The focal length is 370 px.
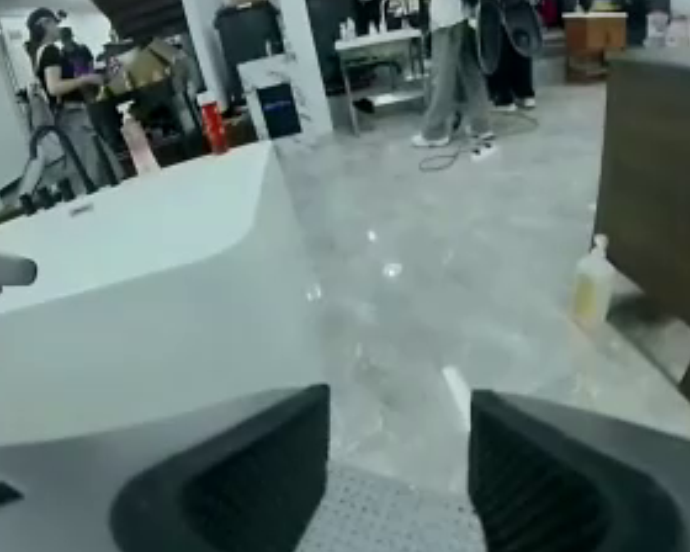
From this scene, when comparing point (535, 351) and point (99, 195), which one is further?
point (99, 195)

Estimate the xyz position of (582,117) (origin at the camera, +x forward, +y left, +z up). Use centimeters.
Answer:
(235.8, -185.5, 121.1)

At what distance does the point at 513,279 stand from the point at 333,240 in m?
0.831

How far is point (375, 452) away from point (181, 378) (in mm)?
476

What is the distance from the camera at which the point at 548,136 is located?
215.9 cm

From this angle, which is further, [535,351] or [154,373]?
[535,351]

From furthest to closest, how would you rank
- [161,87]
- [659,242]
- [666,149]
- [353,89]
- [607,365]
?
1. [353,89]
2. [161,87]
3. [607,365]
4. [659,242]
5. [666,149]

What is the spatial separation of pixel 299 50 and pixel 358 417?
9.463 feet

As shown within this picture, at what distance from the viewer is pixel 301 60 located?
108.71 inches

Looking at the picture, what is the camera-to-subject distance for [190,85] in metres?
3.063

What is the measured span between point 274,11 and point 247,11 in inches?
10.62

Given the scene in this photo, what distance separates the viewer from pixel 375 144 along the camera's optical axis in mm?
2736

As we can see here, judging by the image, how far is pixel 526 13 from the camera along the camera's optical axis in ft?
7.116

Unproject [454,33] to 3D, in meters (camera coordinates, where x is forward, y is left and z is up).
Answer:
(1.923, -0.653, 1.501)

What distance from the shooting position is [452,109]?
7.580 feet

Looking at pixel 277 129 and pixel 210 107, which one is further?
pixel 277 129

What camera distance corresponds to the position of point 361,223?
178.6 cm

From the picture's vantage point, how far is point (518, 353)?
3.219ft

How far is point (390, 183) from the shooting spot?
207.2 centimetres

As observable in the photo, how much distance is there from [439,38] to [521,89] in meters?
1.191

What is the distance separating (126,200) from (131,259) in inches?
17.96

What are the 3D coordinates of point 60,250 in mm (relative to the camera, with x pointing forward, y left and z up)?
(864, 732, 41)

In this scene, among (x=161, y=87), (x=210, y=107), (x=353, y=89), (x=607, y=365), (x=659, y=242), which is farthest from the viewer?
(x=353, y=89)
